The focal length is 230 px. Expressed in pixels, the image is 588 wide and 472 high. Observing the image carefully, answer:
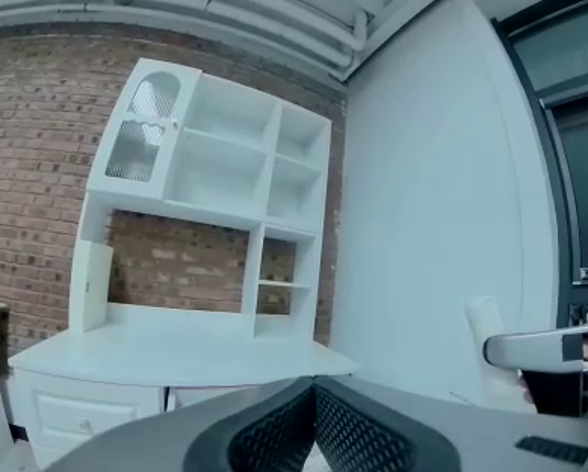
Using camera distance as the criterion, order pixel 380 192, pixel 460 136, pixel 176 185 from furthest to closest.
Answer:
pixel 380 192 → pixel 176 185 → pixel 460 136

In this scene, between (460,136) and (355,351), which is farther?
(355,351)

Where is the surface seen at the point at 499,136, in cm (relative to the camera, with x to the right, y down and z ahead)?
(75.8, -40.3, 65.6)

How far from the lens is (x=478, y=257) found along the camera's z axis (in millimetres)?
673

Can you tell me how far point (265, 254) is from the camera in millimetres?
1256

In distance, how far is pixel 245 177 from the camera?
3.961 feet

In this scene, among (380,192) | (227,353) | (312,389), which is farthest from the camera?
(380,192)

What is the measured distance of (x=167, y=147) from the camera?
82.2 centimetres

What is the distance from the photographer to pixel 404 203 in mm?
1047

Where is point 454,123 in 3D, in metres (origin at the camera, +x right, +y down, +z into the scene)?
(0.696, -0.524, 0.850)

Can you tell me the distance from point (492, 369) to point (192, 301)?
117.1cm

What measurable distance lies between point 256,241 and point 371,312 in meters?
0.68

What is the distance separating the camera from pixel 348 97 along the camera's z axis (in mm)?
1725

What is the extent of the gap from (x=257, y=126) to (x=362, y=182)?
2.299 ft

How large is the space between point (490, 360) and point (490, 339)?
1.6 cm

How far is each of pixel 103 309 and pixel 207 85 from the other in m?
1.10

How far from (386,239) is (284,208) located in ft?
1.88

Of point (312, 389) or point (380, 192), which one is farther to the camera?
point (380, 192)

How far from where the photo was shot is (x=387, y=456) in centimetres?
4.6

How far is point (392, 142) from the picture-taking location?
1196mm

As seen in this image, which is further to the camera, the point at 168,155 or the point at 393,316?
the point at 393,316

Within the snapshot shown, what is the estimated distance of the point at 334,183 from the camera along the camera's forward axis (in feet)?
5.10

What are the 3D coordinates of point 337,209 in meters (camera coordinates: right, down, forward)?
(0.295, -0.183, 1.535)
